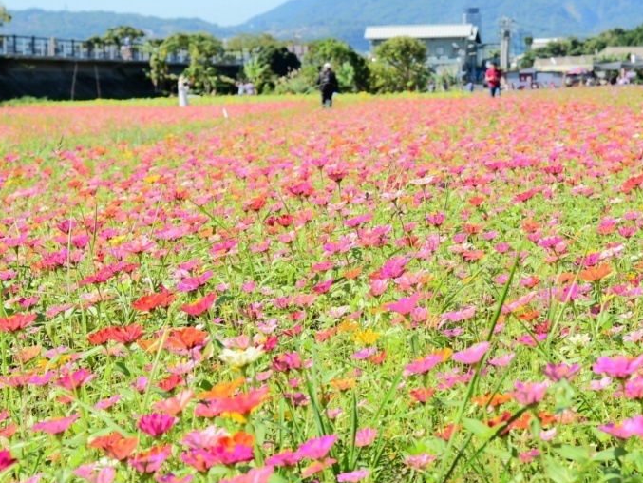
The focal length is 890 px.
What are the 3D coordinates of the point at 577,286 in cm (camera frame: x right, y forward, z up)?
(76, 257, -13)

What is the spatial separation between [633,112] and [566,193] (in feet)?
18.9

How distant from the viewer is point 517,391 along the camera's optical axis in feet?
4.39

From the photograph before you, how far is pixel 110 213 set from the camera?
4.13m

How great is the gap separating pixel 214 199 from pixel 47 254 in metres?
1.33

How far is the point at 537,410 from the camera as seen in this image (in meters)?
1.60

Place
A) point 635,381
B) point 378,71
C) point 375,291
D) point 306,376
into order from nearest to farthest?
point 635,381 < point 306,376 < point 375,291 < point 378,71

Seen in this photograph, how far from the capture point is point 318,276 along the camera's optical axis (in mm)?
3310

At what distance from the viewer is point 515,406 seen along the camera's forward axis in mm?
2007

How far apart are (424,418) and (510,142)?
507 centimetres

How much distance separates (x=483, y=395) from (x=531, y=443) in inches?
6.3

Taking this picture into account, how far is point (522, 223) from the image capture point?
371 cm

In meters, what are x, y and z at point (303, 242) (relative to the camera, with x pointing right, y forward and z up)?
(-0.07, 3.82, 0.00)

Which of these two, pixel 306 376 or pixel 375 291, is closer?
pixel 306 376

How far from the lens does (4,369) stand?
2469 mm

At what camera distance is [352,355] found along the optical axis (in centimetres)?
216

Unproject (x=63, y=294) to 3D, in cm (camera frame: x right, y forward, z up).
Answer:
(-91, 330, -18)

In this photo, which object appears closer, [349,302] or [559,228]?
[349,302]

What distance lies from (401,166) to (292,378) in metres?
3.33

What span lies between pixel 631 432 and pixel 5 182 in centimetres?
605

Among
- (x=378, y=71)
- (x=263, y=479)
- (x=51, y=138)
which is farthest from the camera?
(x=378, y=71)

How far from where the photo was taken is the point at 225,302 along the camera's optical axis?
9.83 feet

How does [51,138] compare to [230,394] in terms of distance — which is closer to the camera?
[230,394]
